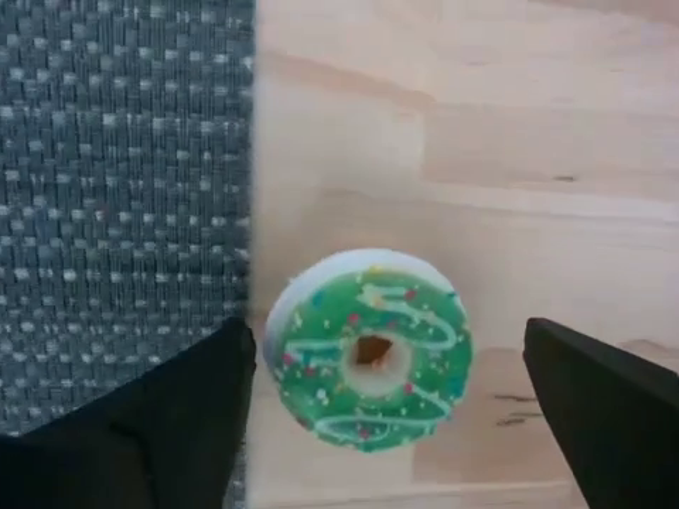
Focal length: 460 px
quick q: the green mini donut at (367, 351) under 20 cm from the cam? Yes
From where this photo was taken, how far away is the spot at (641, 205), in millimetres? The spot at (641, 205) sits about 120 mm away.
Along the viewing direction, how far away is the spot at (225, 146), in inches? It's roughly 4.2 in from the lens.
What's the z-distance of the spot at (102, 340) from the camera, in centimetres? It's roughly 11.5 cm from the lens.
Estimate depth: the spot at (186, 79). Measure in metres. Somewhere near 0.103 m.
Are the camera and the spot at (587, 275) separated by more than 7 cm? Yes
